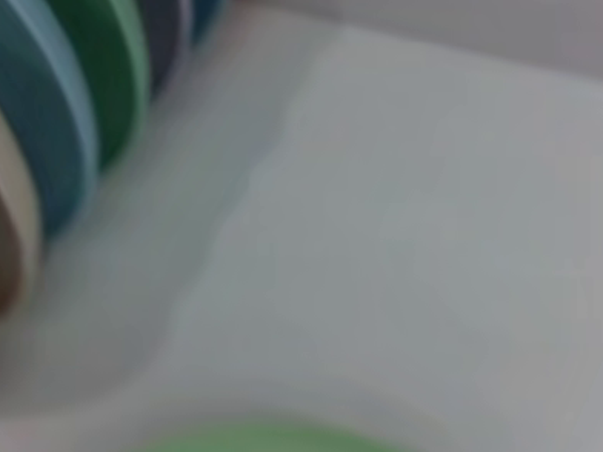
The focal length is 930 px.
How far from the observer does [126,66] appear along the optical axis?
32.3 centimetres

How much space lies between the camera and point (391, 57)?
1.413 feet

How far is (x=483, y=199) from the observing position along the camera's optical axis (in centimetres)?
37.2

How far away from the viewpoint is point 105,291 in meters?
0.372

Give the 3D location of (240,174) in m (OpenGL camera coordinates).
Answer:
(-0.026, 0.022, -0.397)

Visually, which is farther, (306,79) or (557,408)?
(306,79)

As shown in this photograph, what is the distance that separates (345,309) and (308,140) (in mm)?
89

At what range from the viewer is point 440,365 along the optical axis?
13.05 inches

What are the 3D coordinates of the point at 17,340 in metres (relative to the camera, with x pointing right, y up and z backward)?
(-0.107, -0.044, -0.365)

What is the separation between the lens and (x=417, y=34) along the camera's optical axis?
0.432 metres

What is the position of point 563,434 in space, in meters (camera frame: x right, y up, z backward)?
(0.089, -0.071, -0.311)

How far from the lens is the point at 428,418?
321 mm

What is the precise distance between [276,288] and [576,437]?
0.124 m

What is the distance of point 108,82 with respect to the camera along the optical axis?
331 millimetres

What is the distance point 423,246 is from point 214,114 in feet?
0.396

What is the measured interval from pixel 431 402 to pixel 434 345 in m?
0.022

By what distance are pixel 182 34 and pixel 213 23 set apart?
4.1 centimetres

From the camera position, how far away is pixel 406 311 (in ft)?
1.134

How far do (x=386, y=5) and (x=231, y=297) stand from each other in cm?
15.9
